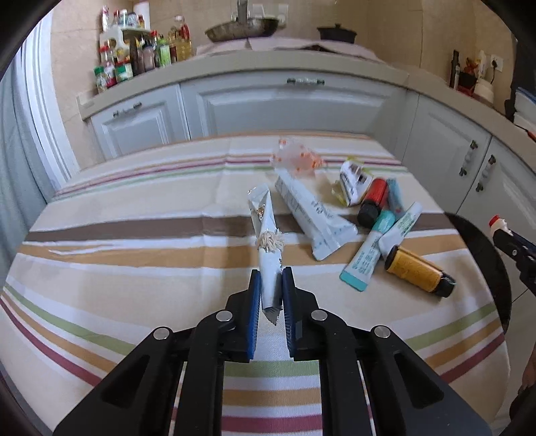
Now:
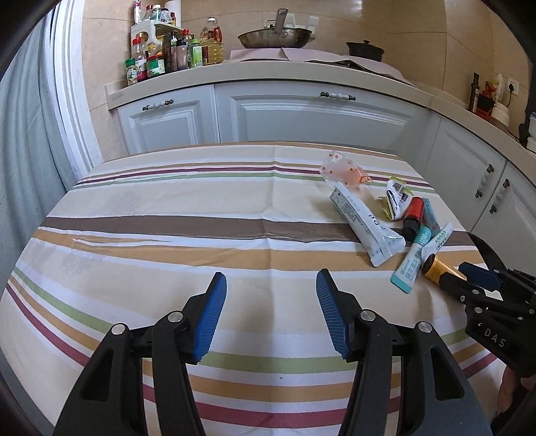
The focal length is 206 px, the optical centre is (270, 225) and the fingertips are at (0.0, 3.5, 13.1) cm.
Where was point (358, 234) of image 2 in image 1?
[301, 224]
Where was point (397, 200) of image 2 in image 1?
[353, 183]
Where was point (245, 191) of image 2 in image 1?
[193, 188]
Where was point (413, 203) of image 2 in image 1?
[374, 185]
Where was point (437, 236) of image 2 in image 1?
[400, 221]
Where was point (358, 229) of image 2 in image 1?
[300, 219]
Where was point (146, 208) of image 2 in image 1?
[106, 214]
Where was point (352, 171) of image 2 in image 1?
[304, 156]
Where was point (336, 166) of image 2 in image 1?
[287, 153]
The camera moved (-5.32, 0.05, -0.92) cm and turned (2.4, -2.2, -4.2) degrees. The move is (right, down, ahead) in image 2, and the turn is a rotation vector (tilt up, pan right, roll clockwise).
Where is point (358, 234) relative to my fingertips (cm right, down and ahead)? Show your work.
In image 1: (301, 224)
Lens distortion: too large to triangulate
Depth by eye ~ 19.1 cm
Right of the camera ~ 8.7 cm
Down from the camera ~ 0.9 cm
From the fingertips = (right, down, depth) - fingertips = (8.7, 0.9, 19.1) - (0.0, 3.5, 13.1) = (8.7, -2.6, 6.0) cm
Between the fingers? no
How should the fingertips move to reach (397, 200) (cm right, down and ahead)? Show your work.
In image 1: (353, 183)
Lens distortion: too large to triangulate
Depth by eye ~ 21.6 cm
Right of the camera ~ 15.5 cm
Down from the camera ~ -3.0 cm
From the fingertips = (right, down, depth) - fingertips = (15.5, -3.0, 21.6) - (0.0, 3.5, 13.1) = (15.5, -6.5, 8.5) cm
Between the fingers? no
